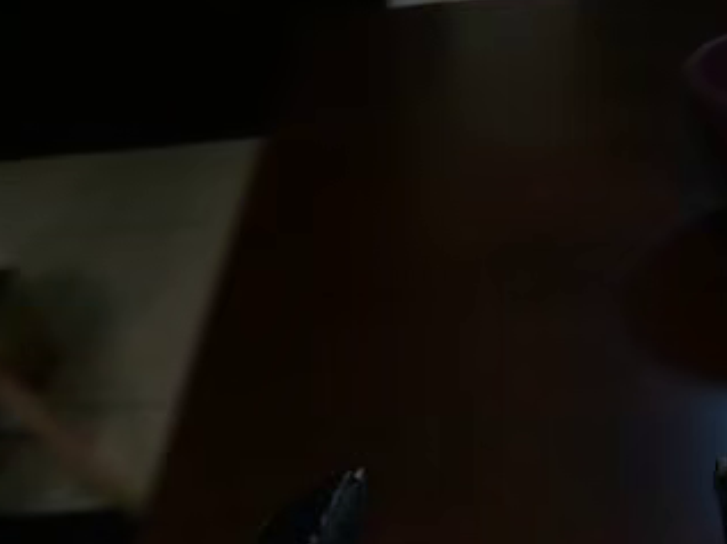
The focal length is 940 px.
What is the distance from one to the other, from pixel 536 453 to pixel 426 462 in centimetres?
3.3

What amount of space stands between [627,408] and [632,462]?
2.5cm

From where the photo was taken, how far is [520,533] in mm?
246

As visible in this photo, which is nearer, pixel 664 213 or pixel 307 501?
pixel 307 501

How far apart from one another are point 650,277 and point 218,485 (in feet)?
0.56

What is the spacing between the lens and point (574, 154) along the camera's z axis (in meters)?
0.43

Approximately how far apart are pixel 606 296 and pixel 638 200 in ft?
0.23

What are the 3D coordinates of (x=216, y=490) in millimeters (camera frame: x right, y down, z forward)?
(-45, 67, 285)

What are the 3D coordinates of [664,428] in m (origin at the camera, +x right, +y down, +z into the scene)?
(0.091, 0.047, 0.272)

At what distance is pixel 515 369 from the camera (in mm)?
309

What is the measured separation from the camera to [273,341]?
1.138ft

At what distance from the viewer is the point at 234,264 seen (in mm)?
399

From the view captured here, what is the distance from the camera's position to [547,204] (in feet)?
1.30

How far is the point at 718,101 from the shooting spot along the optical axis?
32.8 centimetres

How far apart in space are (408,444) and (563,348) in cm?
6.7

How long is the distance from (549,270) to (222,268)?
135 mm

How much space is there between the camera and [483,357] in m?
0.32

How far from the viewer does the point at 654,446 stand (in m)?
0.27

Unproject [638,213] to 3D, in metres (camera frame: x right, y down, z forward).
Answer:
(0.113, -0.024, 0.378)
